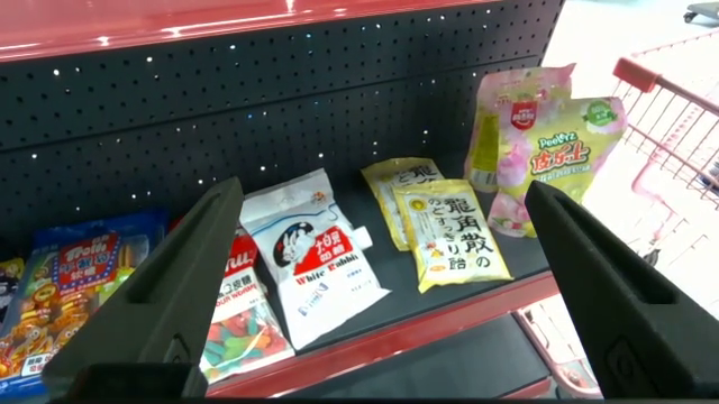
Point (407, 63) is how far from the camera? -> Roughly 55.4 centimeters from the viewpoint.
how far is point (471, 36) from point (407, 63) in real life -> Around 11.0 centimeters.
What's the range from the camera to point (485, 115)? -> Roughly 52.0 centimeters.
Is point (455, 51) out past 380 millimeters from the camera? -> yes
